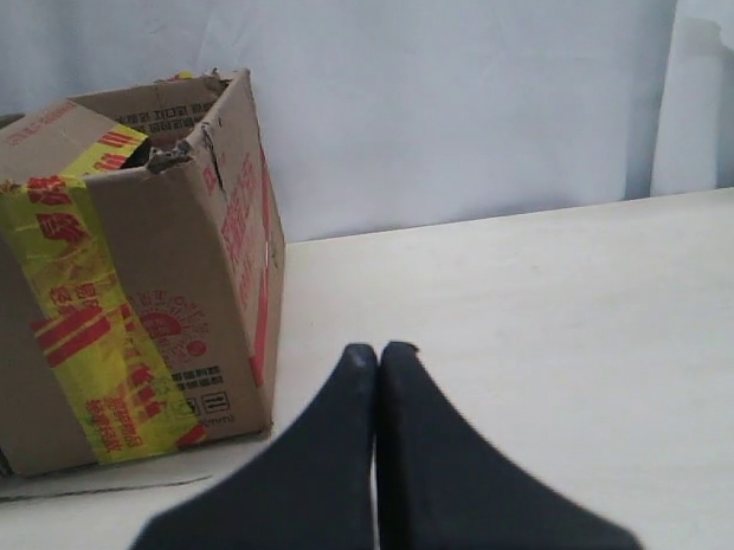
Now find how far the spot at [470, 156] is from the spot at [420, 191]. I need it in inches. -> 2.8 inches.
Report the depth value at the spot at [213, 465]. I need it in inches. -> 16.0 inches.
40 inches: is the spot at [470, 156] farther than that from the camera? Answer yes or no. -> No.
